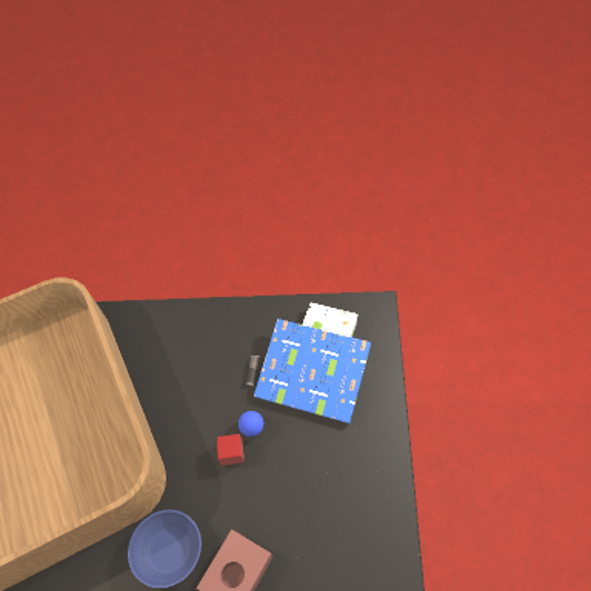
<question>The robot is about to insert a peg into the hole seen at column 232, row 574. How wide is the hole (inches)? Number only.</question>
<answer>1.3</answer>
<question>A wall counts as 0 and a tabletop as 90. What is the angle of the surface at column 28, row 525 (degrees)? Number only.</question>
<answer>90</answer>
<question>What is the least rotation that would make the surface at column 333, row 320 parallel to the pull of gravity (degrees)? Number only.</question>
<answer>90</answer>
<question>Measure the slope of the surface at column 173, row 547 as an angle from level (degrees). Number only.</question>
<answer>0</answer>
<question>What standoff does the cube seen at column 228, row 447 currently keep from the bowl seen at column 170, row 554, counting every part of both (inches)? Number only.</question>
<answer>3.5</answer>
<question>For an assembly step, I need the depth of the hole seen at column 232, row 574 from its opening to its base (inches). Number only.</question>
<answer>0.9</answer>
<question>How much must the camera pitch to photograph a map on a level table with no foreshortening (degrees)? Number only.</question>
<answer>32</answer>
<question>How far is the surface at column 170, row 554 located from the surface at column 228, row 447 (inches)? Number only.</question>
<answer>6.7</answer>
